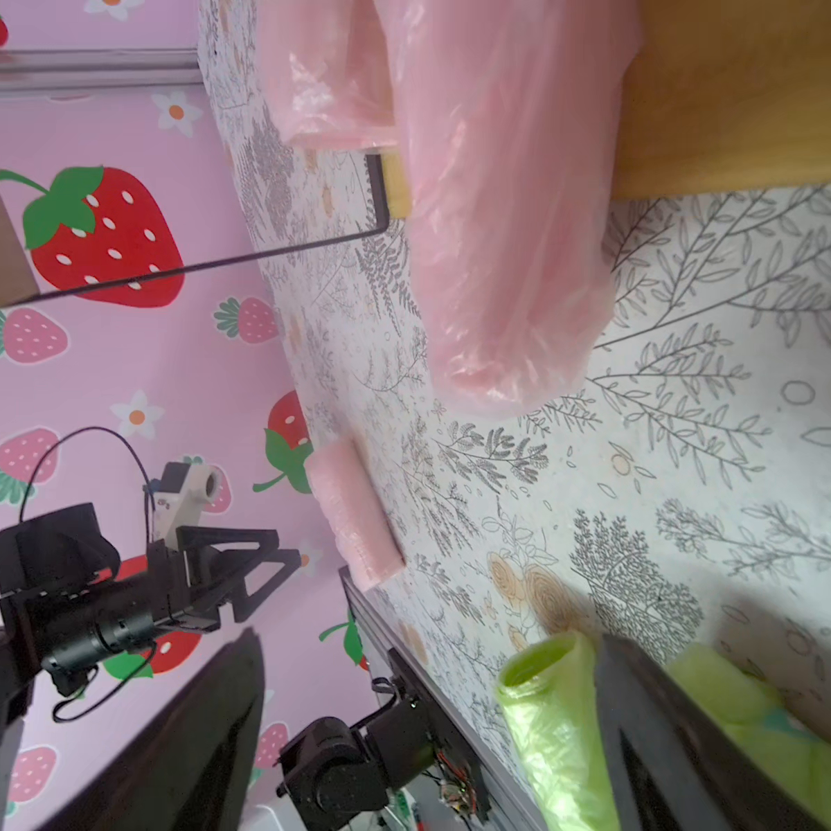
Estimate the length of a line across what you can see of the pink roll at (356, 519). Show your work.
Actual span ~ 13.1 cm
Endpoints: (323, 446), (383, 580)
Apparent span = sqrt((383 - 323)**2 + (580 - 446)**2) = 147 px
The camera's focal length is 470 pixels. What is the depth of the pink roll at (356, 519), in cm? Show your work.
Distance from the camera = focal length * actual span / apparent span = 470 * 13.1 / 147 = 41.9 cm
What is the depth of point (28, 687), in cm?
36.5
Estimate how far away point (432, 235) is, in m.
0.113
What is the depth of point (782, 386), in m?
0.112
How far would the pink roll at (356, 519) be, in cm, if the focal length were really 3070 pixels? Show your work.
Distance from the camera = focal length * actual span / apparent span = 3070 * 13.1 / 147 = 273.6 cm
